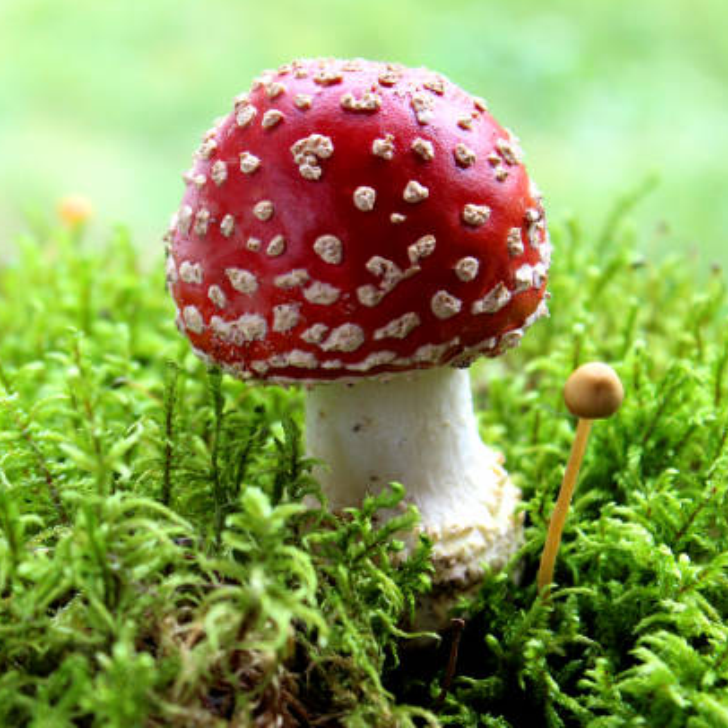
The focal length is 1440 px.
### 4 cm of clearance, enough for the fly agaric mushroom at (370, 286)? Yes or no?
no

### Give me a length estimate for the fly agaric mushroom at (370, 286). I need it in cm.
9.2

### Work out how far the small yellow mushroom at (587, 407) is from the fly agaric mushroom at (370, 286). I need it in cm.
4.0

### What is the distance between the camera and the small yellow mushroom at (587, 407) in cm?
22.4

